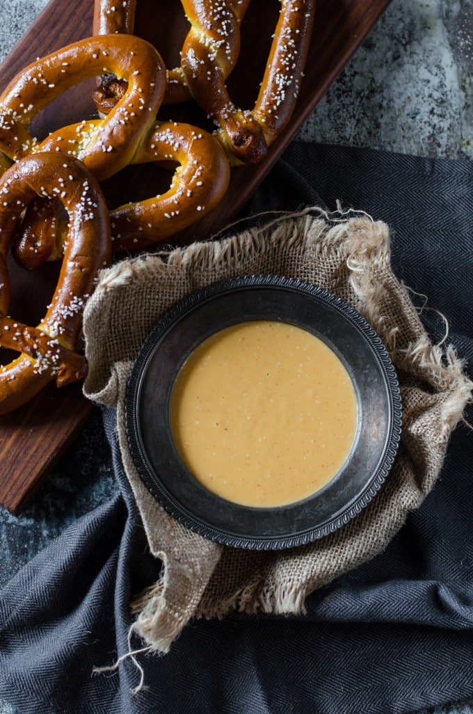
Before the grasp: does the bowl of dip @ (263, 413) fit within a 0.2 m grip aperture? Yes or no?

yes

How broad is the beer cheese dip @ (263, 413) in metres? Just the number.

0.106

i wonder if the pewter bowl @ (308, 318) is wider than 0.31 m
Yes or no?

no

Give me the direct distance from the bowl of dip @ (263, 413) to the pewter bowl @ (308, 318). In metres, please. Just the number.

0.060

